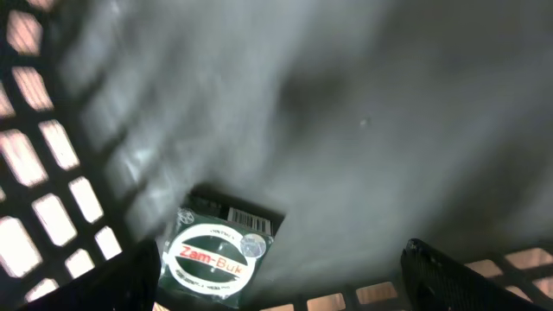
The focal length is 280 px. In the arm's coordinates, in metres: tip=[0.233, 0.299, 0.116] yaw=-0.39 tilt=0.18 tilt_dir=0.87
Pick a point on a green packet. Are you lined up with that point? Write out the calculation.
Green packet: at (216, 250)
Spot straight below the gripper: (268, 165)
Gap right in the picture ≈ -0.034 m
Gap up in the picture ≈ -0.050 m
Picture right, in the arm's axes = (cos(yaw), sin(yaw)) = (cos(-0.39), sin(-0.39)) = (0.925, -0.380)
Picture up, in the arm's axes = (-sin(yaw), cos(yaw)) = (0.380, 0.925)
Move = gap right × picture right + gap up × picture up = -0.034 × (0.925, -0.380) + (-0.050) × (0.380, 0.925) = (-0.050, -0.033) m
Goal = tip + move = (0.233, 0.299) + (-0.050, -0.033) = (0.183, 0.266) m
Distance to move = √((-0.050)² + (-0.033)²) = 0.060 m
Lined up (within 0.02 m)? 0.060 ≥ 0.02, so no
